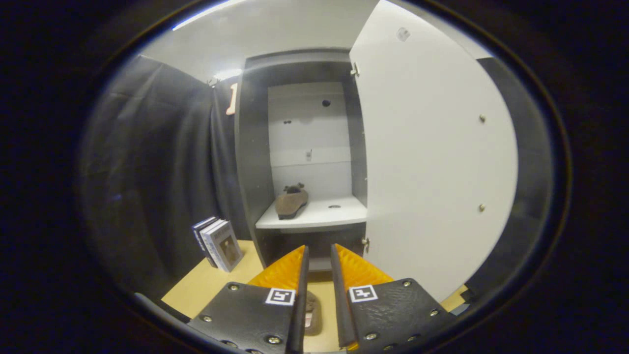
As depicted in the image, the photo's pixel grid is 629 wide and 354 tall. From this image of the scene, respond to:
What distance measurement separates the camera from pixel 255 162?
18.86 inches

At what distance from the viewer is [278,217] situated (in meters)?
0.462

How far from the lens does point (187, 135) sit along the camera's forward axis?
0.647 metres

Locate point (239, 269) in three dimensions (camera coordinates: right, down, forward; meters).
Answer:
(-0.359, 0.447, 0.564)

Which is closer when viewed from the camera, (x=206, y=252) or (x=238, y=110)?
(x=238, y=110)

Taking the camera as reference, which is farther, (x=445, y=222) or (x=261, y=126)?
(x=261, y=126)

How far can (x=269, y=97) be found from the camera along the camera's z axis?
61.3 centimetres

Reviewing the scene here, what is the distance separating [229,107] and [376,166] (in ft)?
3.388

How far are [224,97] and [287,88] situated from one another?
611 mm

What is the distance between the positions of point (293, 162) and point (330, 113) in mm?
299

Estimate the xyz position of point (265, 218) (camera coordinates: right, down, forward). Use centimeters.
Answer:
(-16.6, 12.4, 47.5)

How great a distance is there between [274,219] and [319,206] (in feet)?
0.578

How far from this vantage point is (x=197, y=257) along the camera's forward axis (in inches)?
23.33

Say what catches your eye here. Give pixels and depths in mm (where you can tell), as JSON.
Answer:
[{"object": "shoe cabinet", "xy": [253, 162], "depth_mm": 459}, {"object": "table", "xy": [207, 285]}, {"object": "white shelf", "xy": [325, 215], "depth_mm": 481}]

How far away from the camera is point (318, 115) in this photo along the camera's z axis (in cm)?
64.6

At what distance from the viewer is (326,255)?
53.0cm

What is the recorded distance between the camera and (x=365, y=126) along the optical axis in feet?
1.262
